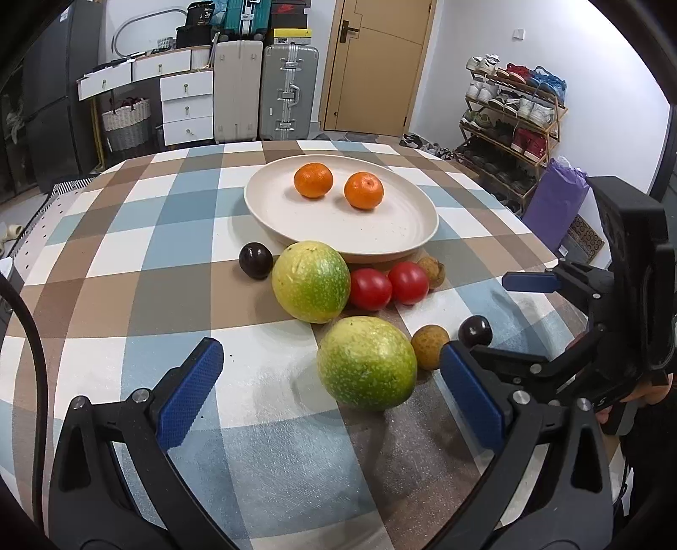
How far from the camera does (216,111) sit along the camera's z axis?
4.670 ft

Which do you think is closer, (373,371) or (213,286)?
(373,371)

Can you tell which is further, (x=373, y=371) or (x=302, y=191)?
(x=302, y=191)

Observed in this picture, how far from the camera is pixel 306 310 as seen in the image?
166 mm

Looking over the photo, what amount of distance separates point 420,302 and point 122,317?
259 millimetres

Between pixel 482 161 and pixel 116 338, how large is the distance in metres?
2.000

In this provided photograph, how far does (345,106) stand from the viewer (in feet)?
7.015

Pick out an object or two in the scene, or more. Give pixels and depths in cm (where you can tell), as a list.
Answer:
- round table (127,262): 20.1 cm
- shoe rack (512,123): 130.6 cm
- purple bag (554,203)
- cream plate (423,237)

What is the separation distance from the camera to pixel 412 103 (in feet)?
7.287

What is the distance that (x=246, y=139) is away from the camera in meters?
1.638

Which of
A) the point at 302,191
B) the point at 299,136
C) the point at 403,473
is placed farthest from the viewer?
the point at 299,136

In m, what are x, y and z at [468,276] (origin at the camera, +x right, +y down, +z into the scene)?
(0.149, 0.011, 0.256)

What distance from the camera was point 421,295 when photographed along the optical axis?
0.204 meters

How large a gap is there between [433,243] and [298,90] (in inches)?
65.02

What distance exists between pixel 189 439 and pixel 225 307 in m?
0.105

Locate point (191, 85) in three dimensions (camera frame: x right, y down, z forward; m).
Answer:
(-0.937, -1.207, 1.239)

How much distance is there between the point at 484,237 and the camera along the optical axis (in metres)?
0.322

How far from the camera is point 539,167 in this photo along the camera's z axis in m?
1.178
